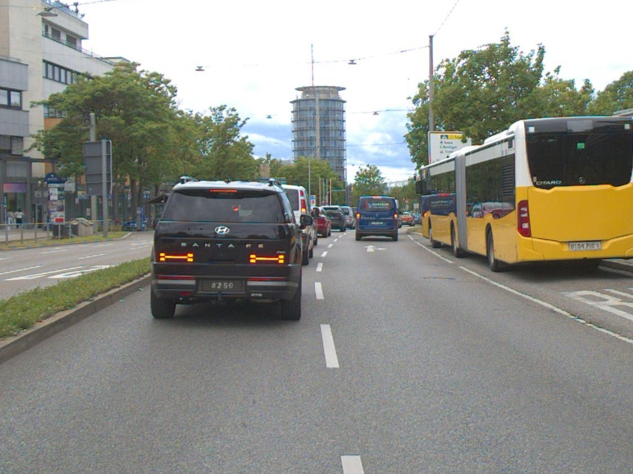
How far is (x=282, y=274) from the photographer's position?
35.2ft

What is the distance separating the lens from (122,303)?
1364 centimetres

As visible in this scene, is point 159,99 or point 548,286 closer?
point 548,286

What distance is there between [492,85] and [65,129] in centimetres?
4389

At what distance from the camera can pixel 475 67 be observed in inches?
1399

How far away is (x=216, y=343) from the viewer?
10070mm

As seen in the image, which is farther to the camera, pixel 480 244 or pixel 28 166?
pixel 28 166

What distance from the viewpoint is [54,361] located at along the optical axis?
8973 mm

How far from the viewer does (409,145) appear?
56.8 metres

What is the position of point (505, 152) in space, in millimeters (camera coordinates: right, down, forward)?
(3963, -1691, 18983)

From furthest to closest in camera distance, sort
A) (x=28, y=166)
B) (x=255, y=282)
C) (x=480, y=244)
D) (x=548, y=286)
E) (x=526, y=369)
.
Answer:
(x=28, y=166), (x=480, y=244), (x=548, y=286), (x=255, y=282), (x=526, y=369)

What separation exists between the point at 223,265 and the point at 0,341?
262cm

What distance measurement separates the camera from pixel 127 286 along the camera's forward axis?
1475 cm

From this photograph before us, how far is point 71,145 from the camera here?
68998 mm

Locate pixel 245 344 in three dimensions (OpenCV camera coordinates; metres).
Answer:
(-0.76, 1.10, 10.03)

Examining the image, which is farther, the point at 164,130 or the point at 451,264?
the point at 164,130

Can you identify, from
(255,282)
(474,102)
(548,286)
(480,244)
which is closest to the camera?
(255,282)

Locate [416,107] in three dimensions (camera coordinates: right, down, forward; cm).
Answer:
(616, -766, 5612)

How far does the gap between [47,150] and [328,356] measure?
221ft

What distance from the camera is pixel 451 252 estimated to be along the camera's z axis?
27915 millimetres

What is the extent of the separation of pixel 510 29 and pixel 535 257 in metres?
21.1

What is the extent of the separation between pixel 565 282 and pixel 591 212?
1.51m

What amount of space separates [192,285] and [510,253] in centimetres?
976
